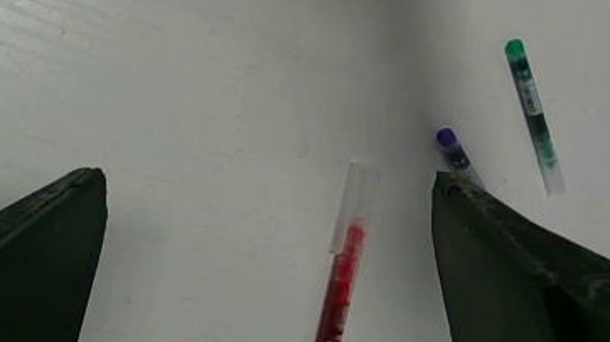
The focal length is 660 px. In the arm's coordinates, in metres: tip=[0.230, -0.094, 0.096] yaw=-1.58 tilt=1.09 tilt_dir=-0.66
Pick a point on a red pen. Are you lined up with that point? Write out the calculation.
Red pen: pixel (353, 223)
Where the gripper would land if lowered vertically: (63, 146)
Offset right in the image ~ 0.144 m
Offset up in the image ~ -0.053 m
Image right, in the arm's axes = (cos(yaw), sin(yaw)) = (cos(-1.58), sin(-1.58)) = (-0.009, -1.000)
Image up, in the arm's axes = (-sin(yaw), cos(yaw)) = (1.000, -0.009)
Move = offset right * image right + offset up * image up = 0.144 * (-0.009, -1.000) + (-0.053) * (1.000, -0.009) = (-0.054, -0.144) m
Goal = tip + move = (0.230, -0.094) + (-0.054, -0.144) = (0.176, -0.238) m
Distance to move = sqrt((-0.054)**2 + (-0.144)**2) = 0.154 m
Lined up (within 0.02 m)? 0.154 >= 0.02, so no
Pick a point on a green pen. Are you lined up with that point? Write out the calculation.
Green pen: pixel (516, 53)
Where the gripper would land if lowered vertically: (63, 146)
Offset right in the image ~ 0.305 m
Offset up in the image ~ 0.027 m
Image right, in the arm's axes = (cos(yaw), sin(yaw)) = (cos(-1.58), sin(-1.58)) = (-0.009, -1.000)
Image up, in the arm's axes = (-sin(yaw), cos(yaw)) = (1.000, -0.009)
Move = offset right * image right + offset up * image up = 0.305 * (-0.009, -1.000) + 0.027 * (1.000, -0.009) = (0.024, -0.305) m
Goal = tip + move = (0.230, -0.094) + (0.024, -0.305) = (0.254, -0.399) m
Distance to move = sqrt(0.024**2 + (-0.305)**2) = 0.306 m
Lined up (within 0.02 m)? 0.306 >= 0.02, so no
